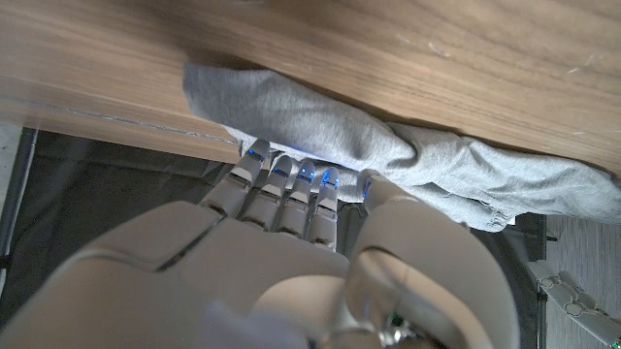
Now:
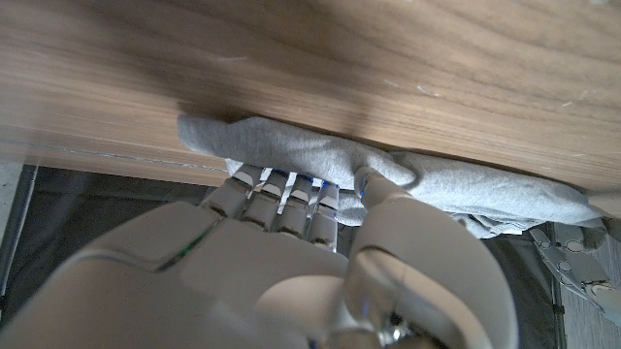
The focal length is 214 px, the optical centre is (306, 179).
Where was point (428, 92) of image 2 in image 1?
[439, 51]
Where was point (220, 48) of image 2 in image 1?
out of view
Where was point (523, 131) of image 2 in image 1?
[527, 102]
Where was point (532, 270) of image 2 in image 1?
[520, 260]
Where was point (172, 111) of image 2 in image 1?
[181, 66]
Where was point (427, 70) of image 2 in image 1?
[440, 24]
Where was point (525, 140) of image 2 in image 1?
[528, 112]
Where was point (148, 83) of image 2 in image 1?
[161, 30]
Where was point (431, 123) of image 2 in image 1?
[438, 89]
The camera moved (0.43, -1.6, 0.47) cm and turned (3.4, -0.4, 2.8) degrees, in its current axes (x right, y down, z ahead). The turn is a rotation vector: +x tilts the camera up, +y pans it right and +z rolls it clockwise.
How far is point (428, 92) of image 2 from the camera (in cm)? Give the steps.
In image 1: (439, 51)
Lens distortion: small, but non-square pixels can throw off triangulation
Estimated depth ~ 10.4 cm
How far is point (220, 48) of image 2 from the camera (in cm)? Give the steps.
In image 1: out of view, so can't triangulate
Estimated depth ~ 9.0 cm
